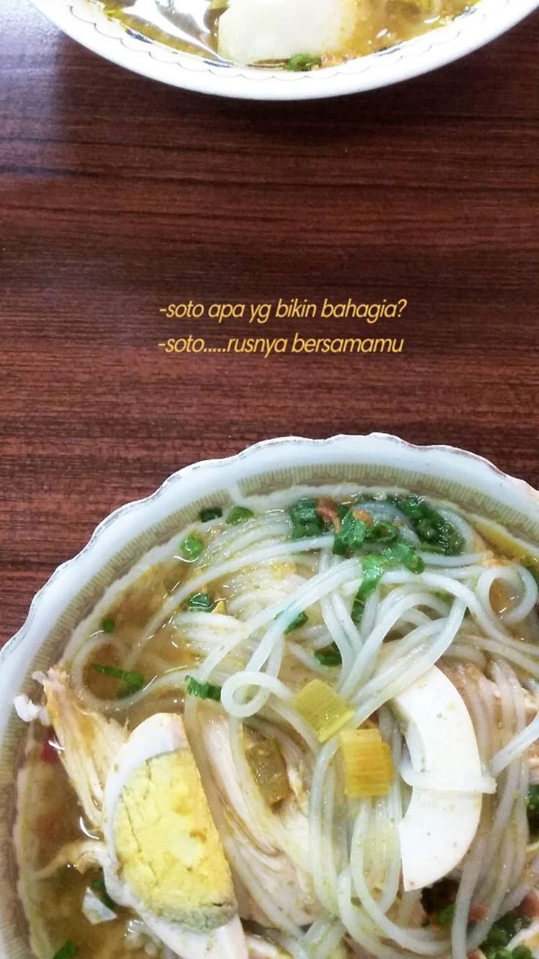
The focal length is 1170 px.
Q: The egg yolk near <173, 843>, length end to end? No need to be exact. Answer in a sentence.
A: Measured end to end, the egg yolk near <173, 843> is approximately 4 cm.
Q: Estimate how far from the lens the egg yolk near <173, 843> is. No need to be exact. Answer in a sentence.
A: Along the camera's viewing axis, the egg yolk near <173, 843> is 23 cm out.
